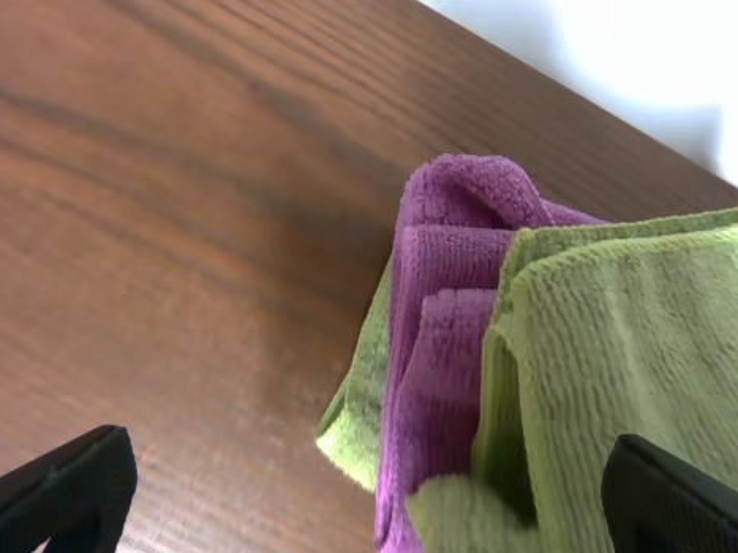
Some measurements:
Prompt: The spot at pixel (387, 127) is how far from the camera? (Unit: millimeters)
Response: The depth is 228mm.

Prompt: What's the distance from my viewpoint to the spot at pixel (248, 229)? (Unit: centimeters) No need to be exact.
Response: About 21cm from the camera.

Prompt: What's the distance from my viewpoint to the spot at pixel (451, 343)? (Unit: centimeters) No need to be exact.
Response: Roughly 14cm from the viewpoint.

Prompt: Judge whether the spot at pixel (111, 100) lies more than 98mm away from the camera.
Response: yes

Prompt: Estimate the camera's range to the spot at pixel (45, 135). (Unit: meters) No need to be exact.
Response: The spot at pixel (45, 135) sits about 0.21m away.

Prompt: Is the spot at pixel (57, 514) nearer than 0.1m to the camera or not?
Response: yes

